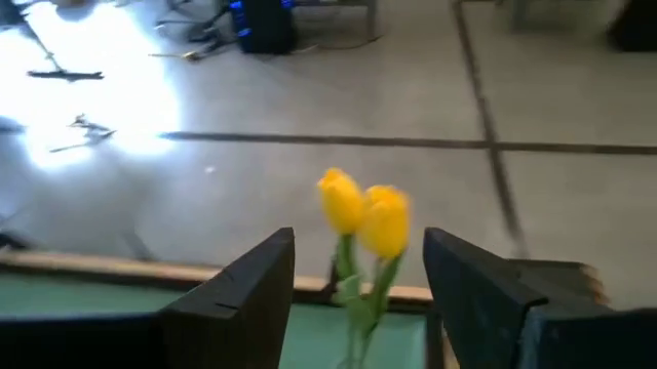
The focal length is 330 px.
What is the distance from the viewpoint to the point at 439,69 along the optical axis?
8.311ft

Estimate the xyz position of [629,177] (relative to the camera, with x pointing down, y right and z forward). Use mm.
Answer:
(-36, 1537, 1724)

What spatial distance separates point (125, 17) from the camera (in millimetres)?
3551

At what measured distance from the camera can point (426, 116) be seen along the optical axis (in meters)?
2.167

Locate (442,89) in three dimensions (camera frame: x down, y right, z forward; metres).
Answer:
(-0.674, 0.763, 2.358)

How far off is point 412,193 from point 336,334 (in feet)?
4.426

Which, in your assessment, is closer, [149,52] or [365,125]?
[365,125]

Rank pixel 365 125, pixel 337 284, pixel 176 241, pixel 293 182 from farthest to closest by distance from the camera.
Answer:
pixel 365 125
pixel 293 182
pixel 176 241
pixel 337 284

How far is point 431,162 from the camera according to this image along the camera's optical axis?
74.17 inches

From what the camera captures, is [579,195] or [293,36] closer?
[579,195]

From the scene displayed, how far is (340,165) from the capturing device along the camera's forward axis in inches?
75.63

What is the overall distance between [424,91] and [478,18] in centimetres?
133.4

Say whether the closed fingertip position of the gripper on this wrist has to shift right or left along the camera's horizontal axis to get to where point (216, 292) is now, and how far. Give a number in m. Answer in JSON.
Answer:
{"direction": "left", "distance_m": 0.033}

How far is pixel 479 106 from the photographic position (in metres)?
2.204

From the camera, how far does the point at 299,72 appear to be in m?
2.637

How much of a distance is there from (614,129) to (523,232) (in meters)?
1.056

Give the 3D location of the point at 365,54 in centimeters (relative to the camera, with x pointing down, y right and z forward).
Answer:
(-107.3, 25.3, 274.4)

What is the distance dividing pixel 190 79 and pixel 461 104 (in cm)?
208.4

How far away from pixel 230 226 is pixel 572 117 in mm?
2152

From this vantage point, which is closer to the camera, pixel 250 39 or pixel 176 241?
pixel 176 241

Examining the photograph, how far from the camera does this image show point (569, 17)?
2946mm

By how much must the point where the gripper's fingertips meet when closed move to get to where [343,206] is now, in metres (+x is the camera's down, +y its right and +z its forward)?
(-0.004, -0.005, 0.116)

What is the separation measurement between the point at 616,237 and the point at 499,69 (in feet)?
4.880

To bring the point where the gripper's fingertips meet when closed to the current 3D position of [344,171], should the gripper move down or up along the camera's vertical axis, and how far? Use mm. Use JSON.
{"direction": "up", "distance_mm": 92}

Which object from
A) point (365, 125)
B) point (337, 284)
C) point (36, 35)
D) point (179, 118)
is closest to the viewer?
point (337, 284)

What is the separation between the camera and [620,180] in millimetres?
1717

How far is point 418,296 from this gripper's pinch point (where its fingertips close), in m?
0.417
